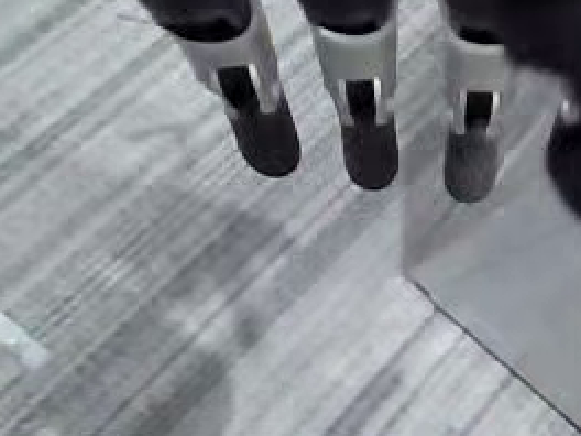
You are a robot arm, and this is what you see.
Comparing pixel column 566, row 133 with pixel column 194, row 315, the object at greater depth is pixel column 194, row 315.
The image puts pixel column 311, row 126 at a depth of 62.4 cm.
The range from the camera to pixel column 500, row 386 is 57.4 cm.
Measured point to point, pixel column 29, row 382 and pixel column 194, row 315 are 12.7 cm apart.
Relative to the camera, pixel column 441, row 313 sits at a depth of 58.8 cm.
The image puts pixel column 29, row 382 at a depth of 55.7 cm.
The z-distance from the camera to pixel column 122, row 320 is 57.1 cm.
